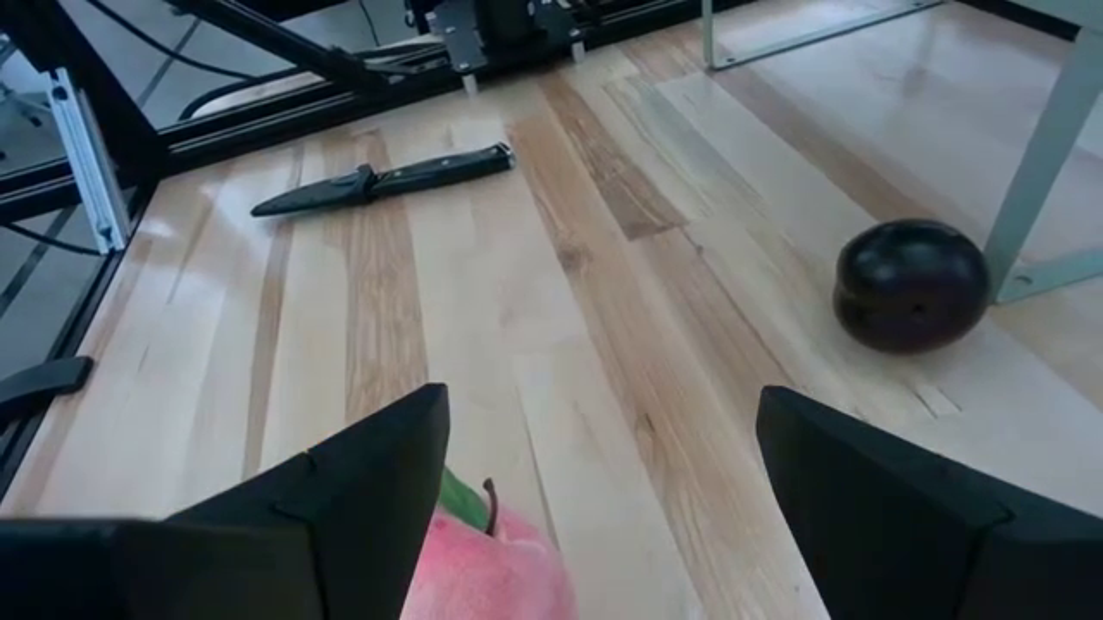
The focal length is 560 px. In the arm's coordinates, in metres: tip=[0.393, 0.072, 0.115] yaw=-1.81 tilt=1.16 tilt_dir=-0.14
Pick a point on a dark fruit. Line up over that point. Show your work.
Dark fruit: pixel (914, 283)
Spot straight below the gripper: (658, 619)
Gap right in the image ≈ 0.118 m
Gap up in the image ≈ 0.103 m
Image right, in the arm's axes = (cos(yaw), sin(yaw)) = (cos(-1.81), sin(-1.81)) = (-0.237, -0.972)
Image up, in the arm's axes = (-sin(yaw), cos(yaw)) = (0.972, -0.237)
Move = gap right × image right + gap up × image up = 0.118 × (-0.237, -0.972) + 0.103 × (0.972, -0.237) = (0.072, -0.139) m
Goal = tip + move = (0.393, 0.072) + (0.072, -0.139) = (0.465, -0.067) m
Length of the move = √(0.072² + (-0.139)²) = 0.157 m
Lined up before the move (within 0.02 m)? 0.157 ≥ 0.02, so no
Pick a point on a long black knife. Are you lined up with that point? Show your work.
Long black knife: pixel (357, 188)
Spot straight below the gripper: (658, 619)
Gap right in the image ≈ -0.183 m
Gap up in the image ≈ 0.295 m
Image right, in the arm's axes = (cos(yaw), sin(yaw)) = (cos(-1.81), sin(-1.81)) = (-0.237, -0.972)
Image up, in the arm's axes = (-sin(yaw), cos(yaw)) = (0.972, -0.237)
Move = gap right × image right + gap up × image up = -0.183 × (-0.237, -0.972) + 0.295 × (0.972, -0.237) = (0.330, 0.108) m
Goal = tip + move = (0.393, 0.072) + (0.330, 0.108) = (0.723, 0.180) m
Length of the move = √(0.330² + 0.108²) = 0.347 m
Lined up (within 0.02 m)? 0.347 ≥ 0.02, so no
